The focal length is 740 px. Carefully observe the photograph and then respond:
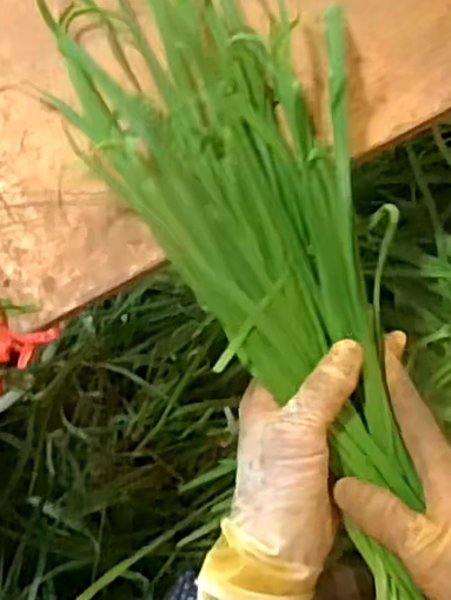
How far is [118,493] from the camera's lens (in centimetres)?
71.4

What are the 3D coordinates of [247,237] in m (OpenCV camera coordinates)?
(0.012, -0.034, 0.395)

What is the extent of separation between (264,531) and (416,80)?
27.0cm

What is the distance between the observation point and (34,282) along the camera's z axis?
40.8cm

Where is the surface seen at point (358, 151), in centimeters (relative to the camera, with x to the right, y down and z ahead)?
(7.7, -8.6, 42.0)

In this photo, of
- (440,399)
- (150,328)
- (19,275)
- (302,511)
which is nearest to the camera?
(302,511)

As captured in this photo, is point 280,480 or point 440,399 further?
point 440,399

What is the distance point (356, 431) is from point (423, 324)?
0.172m

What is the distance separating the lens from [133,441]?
2.373 ft

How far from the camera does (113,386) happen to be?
743mm

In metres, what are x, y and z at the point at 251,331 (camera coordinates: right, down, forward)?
(0.013, 0.016, 0.388)

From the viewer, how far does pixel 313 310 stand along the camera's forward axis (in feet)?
1.310

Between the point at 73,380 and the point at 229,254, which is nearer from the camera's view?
the point at 229,254

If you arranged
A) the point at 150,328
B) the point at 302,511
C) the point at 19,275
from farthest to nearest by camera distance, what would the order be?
the point at 150,328 > the point at 19,275 > the point at 302,511

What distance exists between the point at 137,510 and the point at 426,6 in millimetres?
510

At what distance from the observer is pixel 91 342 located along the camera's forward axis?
2.471ft

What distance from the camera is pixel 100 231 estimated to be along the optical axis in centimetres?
41.7

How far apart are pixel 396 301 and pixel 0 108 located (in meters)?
0.305

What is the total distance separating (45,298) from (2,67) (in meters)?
0.148

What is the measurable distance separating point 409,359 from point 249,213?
0.204m

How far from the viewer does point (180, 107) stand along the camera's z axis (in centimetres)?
40.9

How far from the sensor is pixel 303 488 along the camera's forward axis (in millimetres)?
362

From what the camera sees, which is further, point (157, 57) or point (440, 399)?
point (440, 399)
